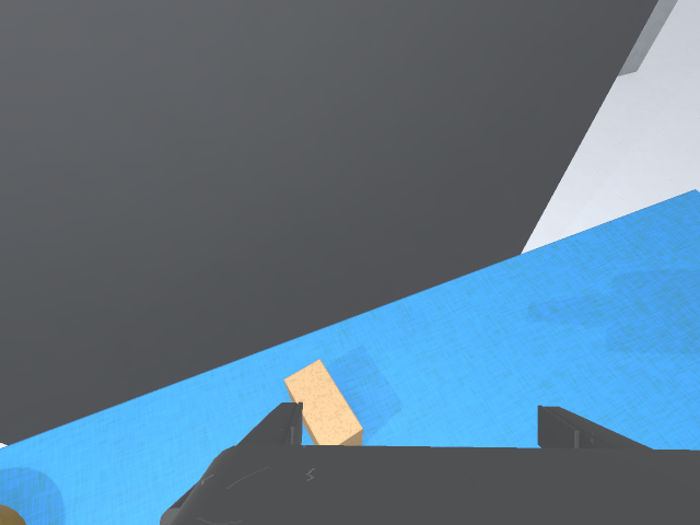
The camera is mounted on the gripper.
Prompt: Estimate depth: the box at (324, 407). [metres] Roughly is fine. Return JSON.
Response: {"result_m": 0.31}

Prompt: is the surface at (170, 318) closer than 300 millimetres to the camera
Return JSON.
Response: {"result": false}

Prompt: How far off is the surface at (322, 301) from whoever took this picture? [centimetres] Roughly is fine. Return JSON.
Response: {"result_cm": 76}

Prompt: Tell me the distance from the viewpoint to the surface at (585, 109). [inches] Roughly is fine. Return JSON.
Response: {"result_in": 25}

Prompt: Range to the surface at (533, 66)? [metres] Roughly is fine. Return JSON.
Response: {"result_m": 0.53}

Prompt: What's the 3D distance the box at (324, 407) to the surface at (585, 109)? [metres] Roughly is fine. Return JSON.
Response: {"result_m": 0.63}

